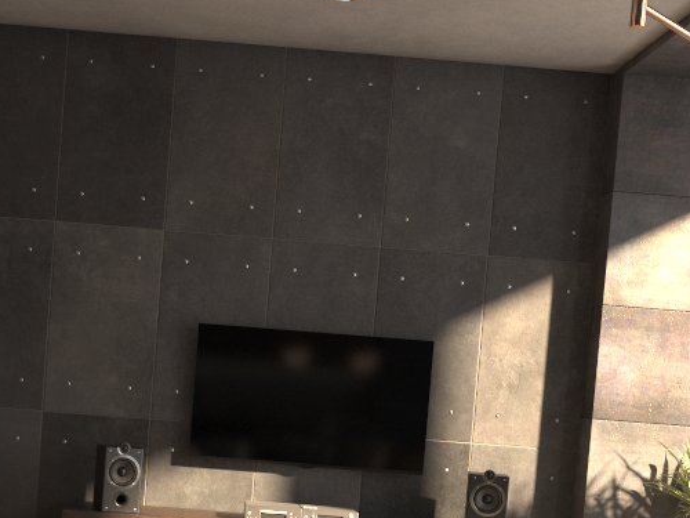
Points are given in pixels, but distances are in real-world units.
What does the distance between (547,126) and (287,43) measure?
1464 mm

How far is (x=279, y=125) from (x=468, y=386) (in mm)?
1736

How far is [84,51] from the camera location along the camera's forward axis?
6.65 meters

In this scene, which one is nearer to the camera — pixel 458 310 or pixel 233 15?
pixel 233 15

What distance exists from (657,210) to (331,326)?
1.80 meters

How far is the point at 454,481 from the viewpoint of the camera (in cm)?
663

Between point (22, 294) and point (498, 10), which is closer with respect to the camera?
point (498, 10)

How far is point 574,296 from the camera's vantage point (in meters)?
6.81

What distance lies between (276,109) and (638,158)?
75.4 inches

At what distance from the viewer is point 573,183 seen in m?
6.87

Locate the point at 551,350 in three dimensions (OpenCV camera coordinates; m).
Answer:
(1.12, 0.50, 6.77)

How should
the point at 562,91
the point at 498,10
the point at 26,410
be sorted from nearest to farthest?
1. the point at 498,10
2. the point at 26,410
3. the point at 562,91

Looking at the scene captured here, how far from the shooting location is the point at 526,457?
669cm

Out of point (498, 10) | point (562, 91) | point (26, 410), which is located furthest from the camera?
point (562, 91)

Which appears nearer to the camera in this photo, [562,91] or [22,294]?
[22,294]

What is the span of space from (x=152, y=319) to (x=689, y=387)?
2877mm

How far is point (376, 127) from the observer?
6.78 metres

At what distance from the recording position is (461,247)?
6768 millimetres

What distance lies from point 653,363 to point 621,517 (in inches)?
32.6

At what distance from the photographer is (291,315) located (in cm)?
663

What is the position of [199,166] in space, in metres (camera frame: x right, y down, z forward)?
(-0.78, -0.49, 6.66)

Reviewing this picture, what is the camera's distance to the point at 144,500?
21.1 ft

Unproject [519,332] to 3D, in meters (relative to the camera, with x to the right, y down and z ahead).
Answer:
(0.94, 0.40, 6.75)
